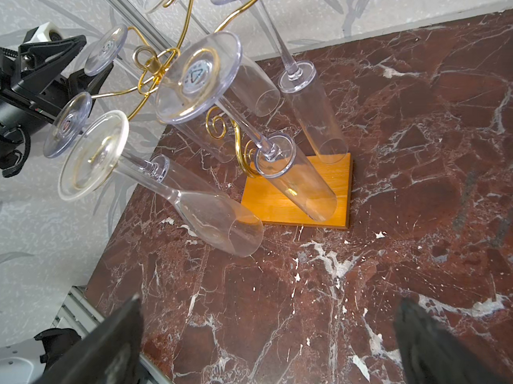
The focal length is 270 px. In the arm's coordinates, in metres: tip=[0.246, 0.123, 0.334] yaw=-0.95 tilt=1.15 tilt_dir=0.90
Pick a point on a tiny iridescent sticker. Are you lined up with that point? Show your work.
Tiny iridescent sticker: at (197, 71)
Where the gripper would land, going straight down: (402, 338)
Error right in the image ≈ -0.041 m
Error up in the image ≈ 0.133 m
Image right, in the arm's axes = (cos(yaw), sin(yaw)) = (cos(-0.95), sin(-0.95)) = (0.582, -0.813)
Image up, in the arm's axes = (-sin(yaw), cos(yaw)) = (0.813, 0.582)
Move = error right × image right + error up × image up = -0.041 × (0.582, -0.813) + 0.133 × (0.813, 0.582) = (0.084, 0.111) m
Target = tip + move = (0.246, 0.123) + (0.084, 0.111) = (0.330, 0.234) m
Length of the move = √(0.084² + 0.111²) = 0.139 m
Lined up (within 0.02 m)? 0.139 ≥ 0.02, so no
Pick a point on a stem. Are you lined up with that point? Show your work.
Stem: at (292, 63)
Where the gripper would land, going straight down: (402, 338)
Error right in the image ≈ -0.013 m
Error up in the image ≈ 0.232 m
Image right, in the arm's axes = (cos(yaw), sin(yaw)) = (cos(-0.95), sin(-0.95)) = (0.582, -0.813)
Image up, in the arm's axes = (-sin(yaw), cos(yaw)) = (0.813, 0.582)
Move = error right × image right + error up × image up = -0.013 × (0.582, -0.813) + 0.232 × (0.813, 0.582) = (0.181, 0.146) m
Target = tip + move = (0.246, 0.123) + (0.181, 0.146) = (0.427, 0.269) m
Length of the move = √(0.181² + 0.146²) = 0.233 m
Lined up (within 0.02 m)? 0.233 ≥ 0.02, so no
